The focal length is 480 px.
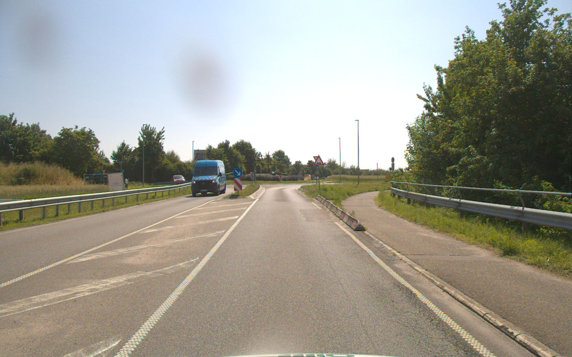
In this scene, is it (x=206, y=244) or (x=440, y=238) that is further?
(x=440, y=238)

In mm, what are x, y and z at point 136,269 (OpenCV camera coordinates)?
(-2487, 1441, 7769)

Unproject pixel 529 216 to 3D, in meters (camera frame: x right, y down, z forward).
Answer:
(5.36, 0.87, 10.79)

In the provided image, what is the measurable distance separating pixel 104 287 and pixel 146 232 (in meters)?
6.36

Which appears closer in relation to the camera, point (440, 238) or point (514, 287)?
point (514, 287)

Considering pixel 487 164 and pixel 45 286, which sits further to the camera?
pixel 487 164

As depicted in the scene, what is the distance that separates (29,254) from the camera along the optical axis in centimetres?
915

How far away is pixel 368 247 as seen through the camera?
10.2 m

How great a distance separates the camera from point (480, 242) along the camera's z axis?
35.2 ft

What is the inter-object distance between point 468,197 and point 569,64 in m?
5.15

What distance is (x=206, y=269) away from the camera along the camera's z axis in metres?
7.71

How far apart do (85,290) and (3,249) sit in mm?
4771

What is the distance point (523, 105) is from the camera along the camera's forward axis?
1533cm

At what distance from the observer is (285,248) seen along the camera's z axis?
9910 millimetres

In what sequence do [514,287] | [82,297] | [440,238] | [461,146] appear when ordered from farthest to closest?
[461,146], [440,238], [514,287], [82,297]

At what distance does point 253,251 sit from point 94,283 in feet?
11.3

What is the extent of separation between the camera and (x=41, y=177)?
55.1 m

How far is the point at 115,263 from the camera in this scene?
26.8ft

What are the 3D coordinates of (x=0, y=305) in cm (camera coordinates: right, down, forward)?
(-333, 143, 551)

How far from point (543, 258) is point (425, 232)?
4798mm

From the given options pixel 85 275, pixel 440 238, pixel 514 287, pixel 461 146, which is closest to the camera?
pixel 514 287

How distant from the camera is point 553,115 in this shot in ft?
51.3

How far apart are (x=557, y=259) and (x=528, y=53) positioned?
896cm
